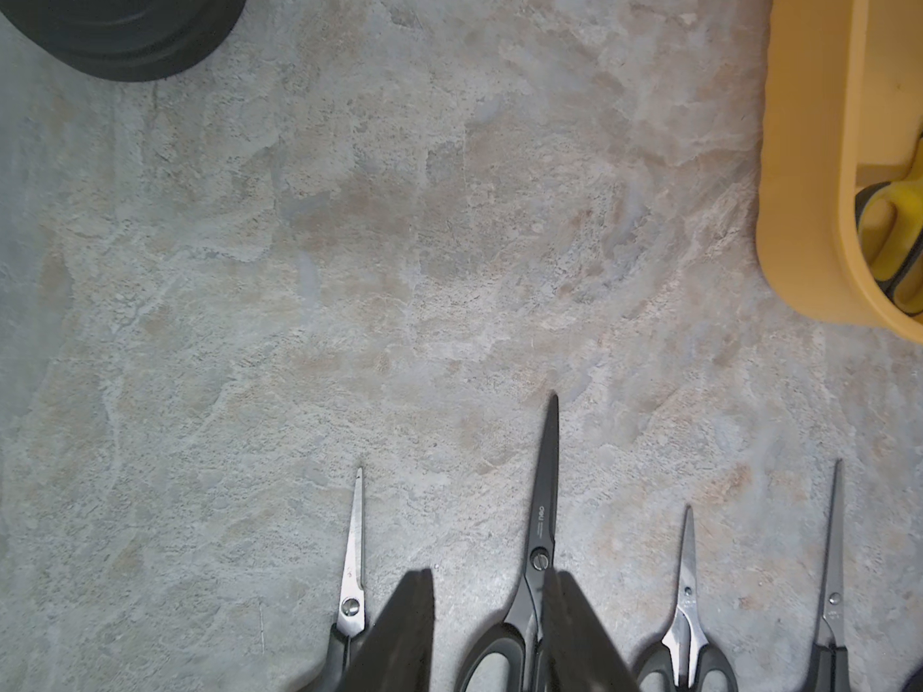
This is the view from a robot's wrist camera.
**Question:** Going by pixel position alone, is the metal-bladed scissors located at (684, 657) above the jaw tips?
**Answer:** no

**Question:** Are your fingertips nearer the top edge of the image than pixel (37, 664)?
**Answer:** yes

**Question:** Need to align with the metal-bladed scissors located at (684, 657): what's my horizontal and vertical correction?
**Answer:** right by 3.8 inches / down by 6.0 inches

